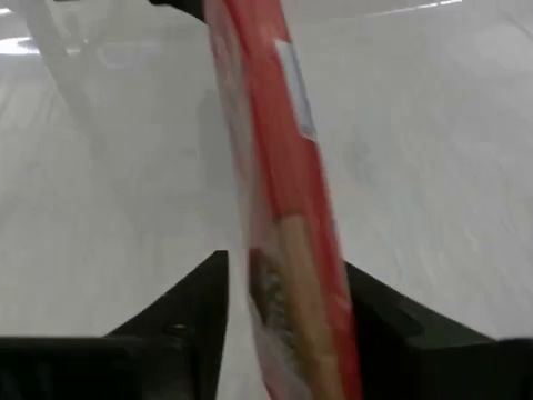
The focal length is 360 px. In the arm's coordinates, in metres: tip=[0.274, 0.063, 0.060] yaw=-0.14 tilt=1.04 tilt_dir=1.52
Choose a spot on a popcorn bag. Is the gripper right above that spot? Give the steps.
Popcorn bag: at (299, 292)
Where the gripper would land: (267, 264)
Gap right in the image ~ 0.007 m
Gap up in the image ~ -0.027 m
Image right, in the arm's axes = (cos(yaw), sin(yaw)) = (cos(-0.14), sin(-0.14)) = (0.990, -0.140)
Image up, in the arm's axes = (-sin(yaw), cos(yaw)) = (0.140, 0.990)
Move = gap right * image right + gap up * image up = 0.007 * (0.990, -0.140) + (-0.027) * (0.140, 0.990) = (0.003, -0.028) m
New position = tip + move = (0.274, 0.063) + (0.003, -0.028) = (0.277, 0.035) m
Length of the move = sqrt(0.003**2 + (-0.028)**2) = 0.028 m
Lined up (within 0.02 m)? 0.028 >= 0.02, so no
